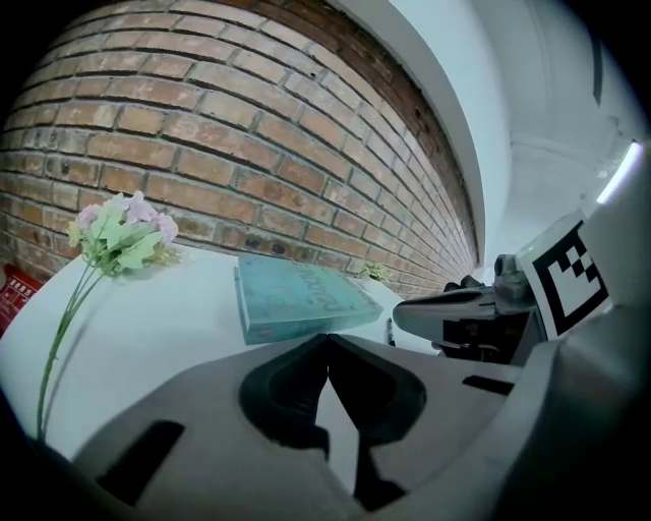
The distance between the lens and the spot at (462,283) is 39.1 inches.
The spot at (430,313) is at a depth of 4.4 inches.
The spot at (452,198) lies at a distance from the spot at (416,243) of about 15.4 inches.
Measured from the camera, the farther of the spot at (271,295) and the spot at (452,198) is the spot at (452,198).
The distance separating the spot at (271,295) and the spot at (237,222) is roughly 7.6 inches.
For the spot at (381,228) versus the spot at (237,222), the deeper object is the spot at (381,228).
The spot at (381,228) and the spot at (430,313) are 16.7 inches apart.
